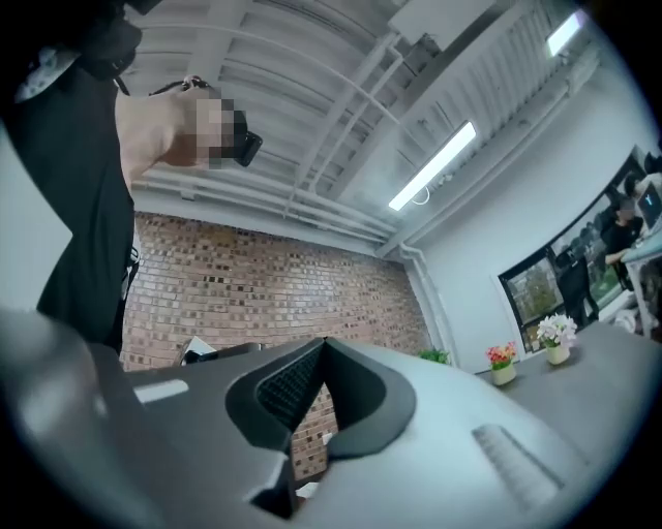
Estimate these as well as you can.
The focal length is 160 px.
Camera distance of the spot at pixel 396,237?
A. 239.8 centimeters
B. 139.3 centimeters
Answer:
A.
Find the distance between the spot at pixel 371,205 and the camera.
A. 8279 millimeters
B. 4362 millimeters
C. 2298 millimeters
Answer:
C.
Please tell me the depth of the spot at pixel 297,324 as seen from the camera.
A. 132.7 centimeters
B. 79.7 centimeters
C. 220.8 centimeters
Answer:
A.
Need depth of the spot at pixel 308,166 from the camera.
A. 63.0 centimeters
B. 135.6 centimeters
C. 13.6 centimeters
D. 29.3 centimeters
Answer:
B.
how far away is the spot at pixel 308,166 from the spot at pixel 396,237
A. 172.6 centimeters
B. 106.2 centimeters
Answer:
A.
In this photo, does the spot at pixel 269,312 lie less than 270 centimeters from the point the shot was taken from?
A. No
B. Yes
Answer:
B.
